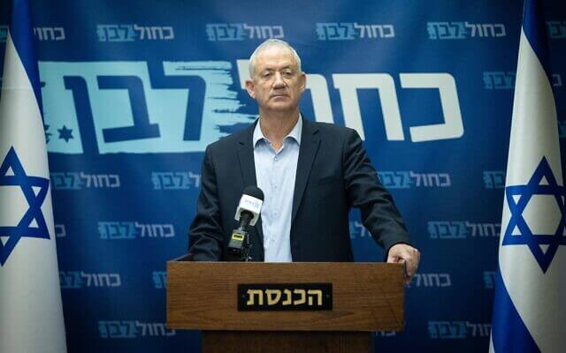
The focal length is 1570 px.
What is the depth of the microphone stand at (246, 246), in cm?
482.0
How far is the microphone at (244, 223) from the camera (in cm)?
473.4
